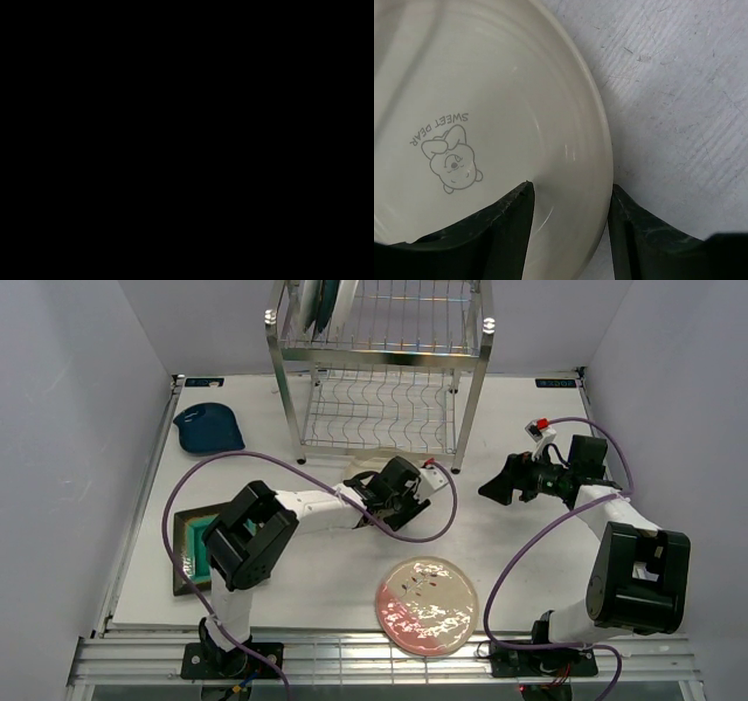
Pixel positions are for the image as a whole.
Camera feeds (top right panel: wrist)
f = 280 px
Measured from the camera, the cream plate at (465, 114) is 16 centimetres away.
To reach the cream plate at (465, 114), the hand has to go left.
